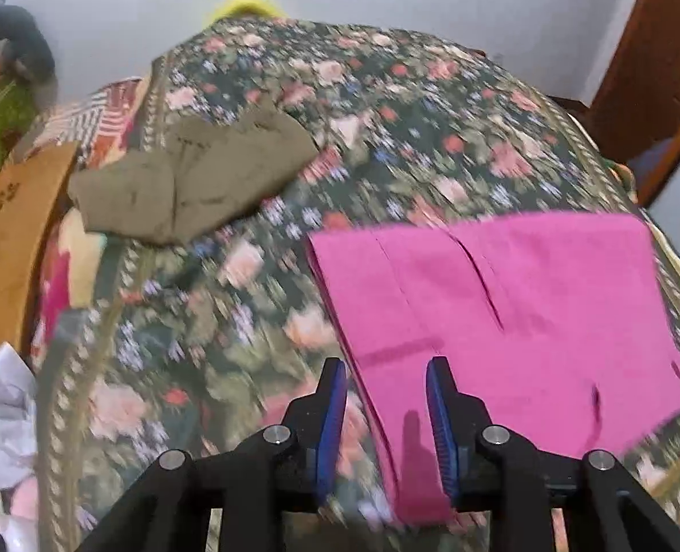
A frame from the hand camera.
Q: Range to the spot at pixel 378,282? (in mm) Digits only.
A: 215
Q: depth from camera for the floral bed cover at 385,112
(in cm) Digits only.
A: 38.2
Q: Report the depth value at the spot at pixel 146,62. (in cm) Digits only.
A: 109.3
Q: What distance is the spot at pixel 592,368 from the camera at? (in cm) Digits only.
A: 19.3
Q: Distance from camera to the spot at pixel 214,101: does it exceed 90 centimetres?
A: no
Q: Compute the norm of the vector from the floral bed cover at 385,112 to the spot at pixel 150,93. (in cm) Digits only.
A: 43.3
